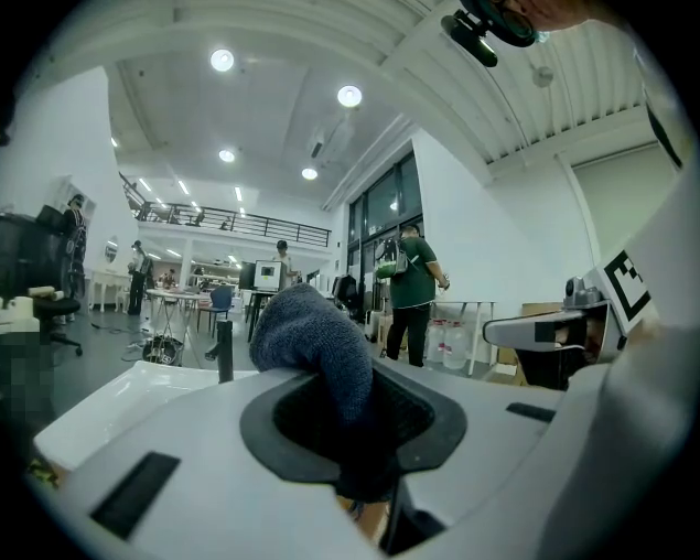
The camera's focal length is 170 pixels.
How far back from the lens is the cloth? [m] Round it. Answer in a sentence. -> The distance between the camera and the cloth comes out to 0.1 meters.
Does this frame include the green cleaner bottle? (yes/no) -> no
